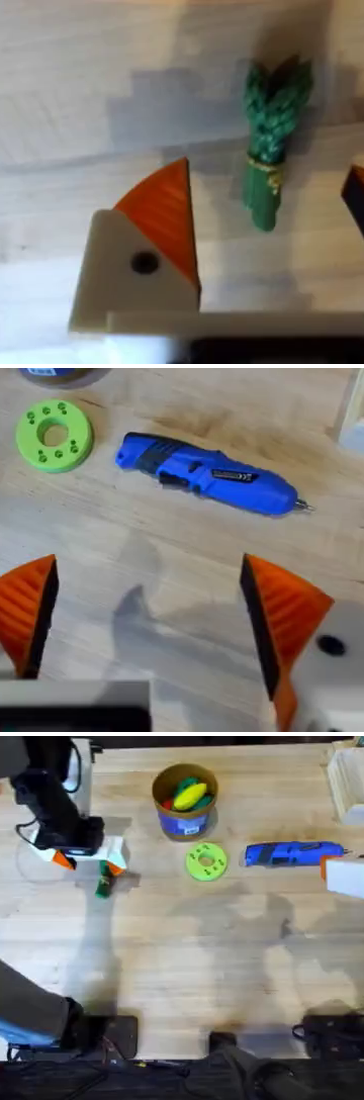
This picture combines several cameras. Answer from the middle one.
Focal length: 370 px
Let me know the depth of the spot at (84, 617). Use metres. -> Close to 0.416 m.
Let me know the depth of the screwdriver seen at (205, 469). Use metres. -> Close to 0.405 m.
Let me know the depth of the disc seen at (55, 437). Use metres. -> Close to 0.439 m.
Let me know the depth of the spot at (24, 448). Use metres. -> Close to 0.418 m.
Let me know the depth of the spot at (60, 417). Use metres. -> Close to 0.426 m.
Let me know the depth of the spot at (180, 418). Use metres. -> Close to 0.455 m.
